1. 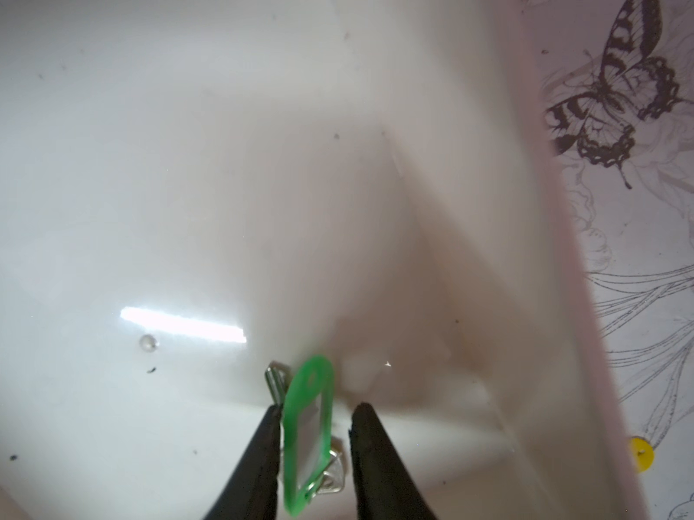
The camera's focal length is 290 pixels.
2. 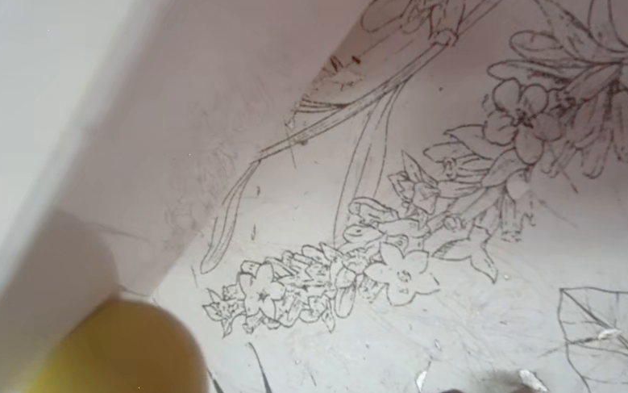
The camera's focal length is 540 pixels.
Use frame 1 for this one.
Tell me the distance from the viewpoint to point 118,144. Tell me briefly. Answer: 82mm from the camera.
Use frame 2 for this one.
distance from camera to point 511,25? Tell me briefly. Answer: Somewhere near 146mm.
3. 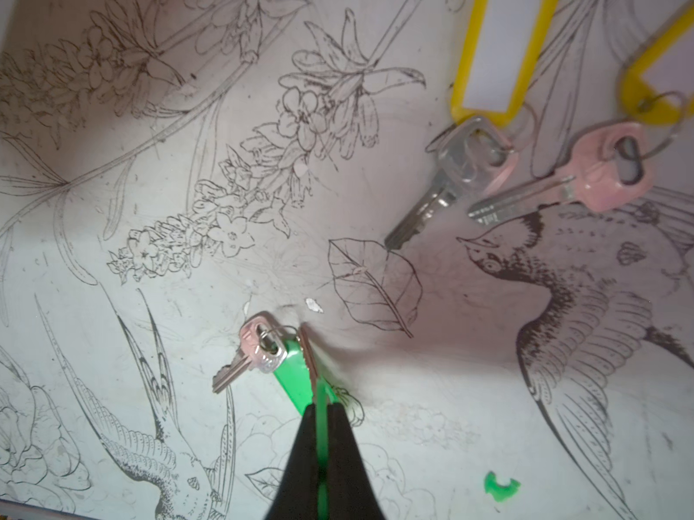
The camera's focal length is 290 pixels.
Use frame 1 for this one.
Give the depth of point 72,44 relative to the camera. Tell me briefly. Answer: Depth: 76mm.
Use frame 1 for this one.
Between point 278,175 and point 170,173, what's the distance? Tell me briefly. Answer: Somewhere around 31mm.
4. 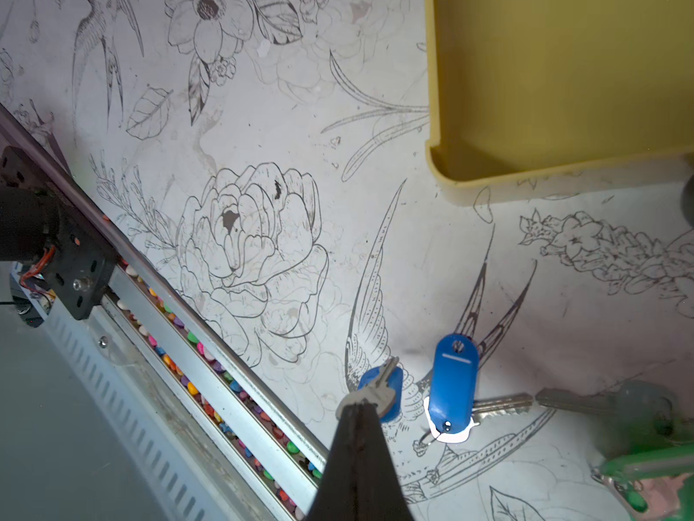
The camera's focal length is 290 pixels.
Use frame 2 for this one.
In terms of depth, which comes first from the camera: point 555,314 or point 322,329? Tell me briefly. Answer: Closer: point 555,314
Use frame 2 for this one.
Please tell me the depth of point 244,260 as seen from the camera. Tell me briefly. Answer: Roughly 194mm from the viewpoint.
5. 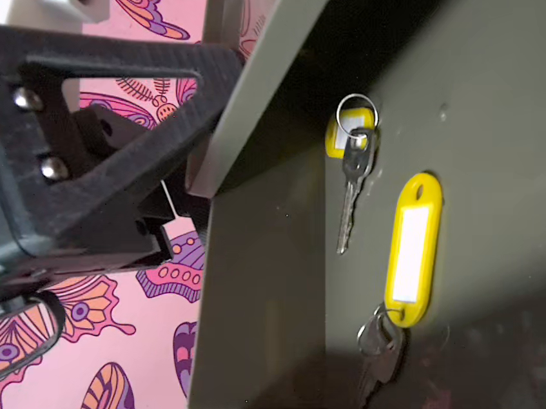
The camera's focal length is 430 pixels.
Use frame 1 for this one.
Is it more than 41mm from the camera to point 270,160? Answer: Yes.
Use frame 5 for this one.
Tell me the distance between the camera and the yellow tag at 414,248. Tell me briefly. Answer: Around 132mm.
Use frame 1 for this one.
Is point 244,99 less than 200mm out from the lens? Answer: Yes.
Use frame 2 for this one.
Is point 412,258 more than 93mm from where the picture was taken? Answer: Yes.
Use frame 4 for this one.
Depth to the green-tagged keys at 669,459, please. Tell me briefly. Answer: Estimated at 110mm.
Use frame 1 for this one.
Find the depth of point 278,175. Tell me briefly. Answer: The camera is 87mm from point 278,175.
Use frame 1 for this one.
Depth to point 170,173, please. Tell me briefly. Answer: About 79mm.
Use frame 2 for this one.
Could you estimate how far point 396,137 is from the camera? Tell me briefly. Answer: The depth is 164mm.
